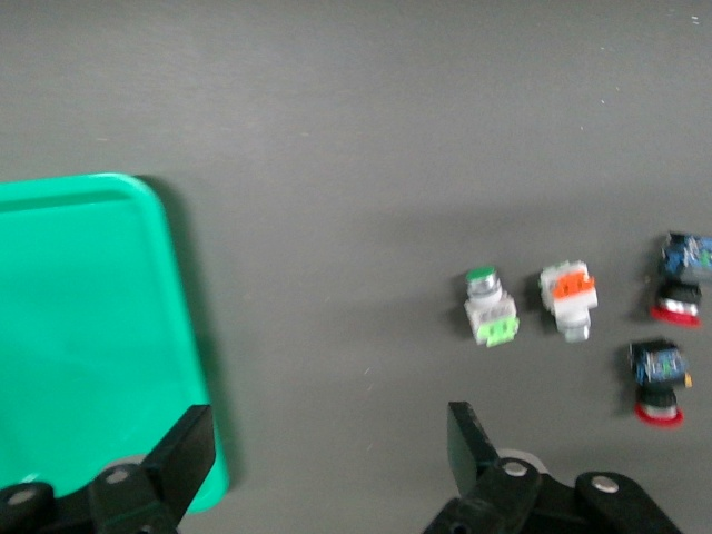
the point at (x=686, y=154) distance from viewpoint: 0.355 m
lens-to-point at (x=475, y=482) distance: 0.114 m
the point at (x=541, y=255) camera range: 0.381 m
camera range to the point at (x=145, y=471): 0.112 m
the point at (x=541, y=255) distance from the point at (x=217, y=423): 0.348 m
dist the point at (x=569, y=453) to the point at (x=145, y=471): 0.444 m
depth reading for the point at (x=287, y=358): 0.408 m
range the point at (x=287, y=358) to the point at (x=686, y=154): 0.389 m
